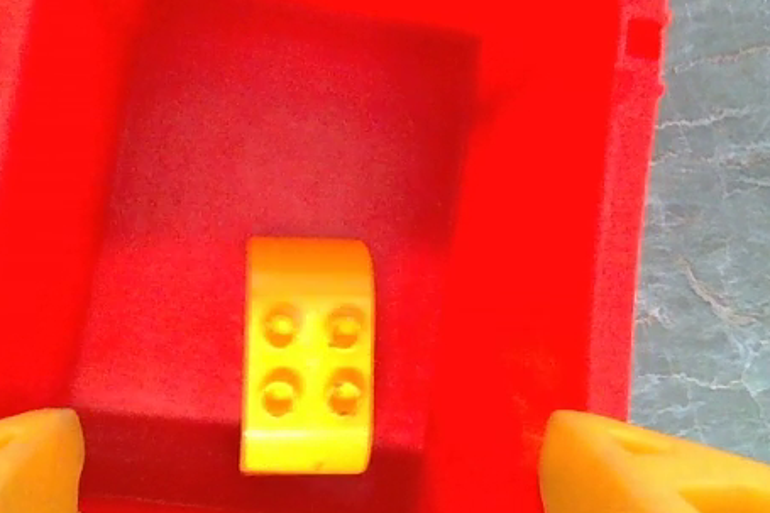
camera to the tray located at (620, 132) distance pls
=> The camera is 11.9cm from the tray located at (620, 132).
Give the two-axis move, ignoring depth, that centers the gripper on the tray located at (620, 132).
=> Slide 5.5cm to the right and 3.1cm up.
